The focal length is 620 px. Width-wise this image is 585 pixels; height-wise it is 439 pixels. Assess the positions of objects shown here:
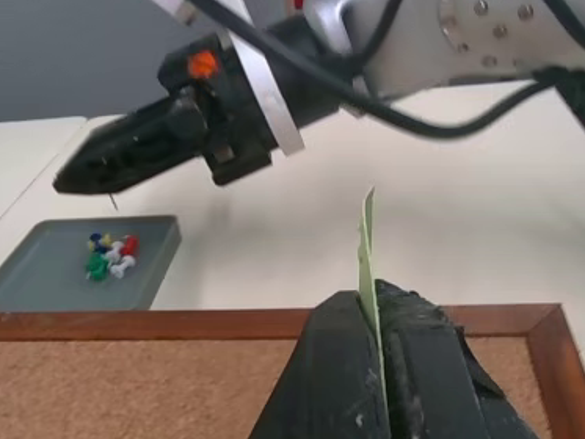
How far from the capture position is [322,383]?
0.067 m

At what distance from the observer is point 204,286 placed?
0.317 metres

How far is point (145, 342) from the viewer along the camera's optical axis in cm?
26.8

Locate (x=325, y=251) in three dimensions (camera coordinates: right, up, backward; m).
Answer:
(0.018, -0.018, -0.329)

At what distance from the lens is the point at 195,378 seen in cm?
24.5

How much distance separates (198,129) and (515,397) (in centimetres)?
16.8

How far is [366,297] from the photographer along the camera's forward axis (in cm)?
8.9

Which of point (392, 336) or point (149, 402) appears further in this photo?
point (149, 402)

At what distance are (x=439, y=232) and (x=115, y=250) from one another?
7.06 inches

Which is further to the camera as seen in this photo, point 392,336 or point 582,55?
point 582,55

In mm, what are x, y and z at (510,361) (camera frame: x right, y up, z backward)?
(84, -55, -231)

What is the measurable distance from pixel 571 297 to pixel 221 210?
0.682 feet

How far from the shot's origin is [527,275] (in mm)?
287

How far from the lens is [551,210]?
336mm

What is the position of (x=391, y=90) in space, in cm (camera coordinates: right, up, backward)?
(4.4, 5.7, -27.8)

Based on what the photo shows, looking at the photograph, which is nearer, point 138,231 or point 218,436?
point 218,436

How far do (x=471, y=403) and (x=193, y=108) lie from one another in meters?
0.221

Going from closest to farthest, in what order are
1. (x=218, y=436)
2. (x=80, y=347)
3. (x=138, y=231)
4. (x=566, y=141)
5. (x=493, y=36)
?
(x=218, y=436)
(x=493, y=36)
(x=80, y=347)
(x=138, y=231)
(x=566, y=141)

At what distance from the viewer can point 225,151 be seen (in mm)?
289

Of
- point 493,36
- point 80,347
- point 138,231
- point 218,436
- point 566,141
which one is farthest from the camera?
point 566,141

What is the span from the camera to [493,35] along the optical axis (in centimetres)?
24.6

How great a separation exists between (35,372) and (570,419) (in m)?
0.212

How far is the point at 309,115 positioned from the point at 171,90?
0.204 feet
